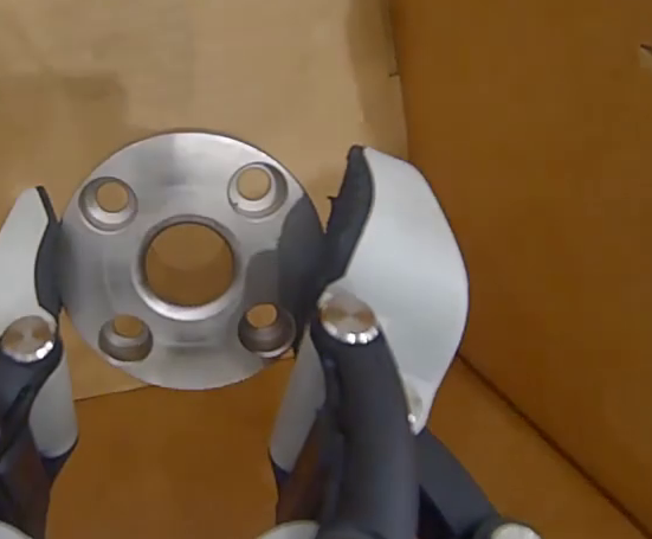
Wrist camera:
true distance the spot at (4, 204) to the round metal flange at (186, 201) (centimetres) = 13.2
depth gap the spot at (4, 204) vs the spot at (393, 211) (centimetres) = 9.2
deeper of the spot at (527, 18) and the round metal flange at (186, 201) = spot at (527, 18)
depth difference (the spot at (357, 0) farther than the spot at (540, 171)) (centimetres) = 4.1
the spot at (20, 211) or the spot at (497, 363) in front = spot at (20, 211)
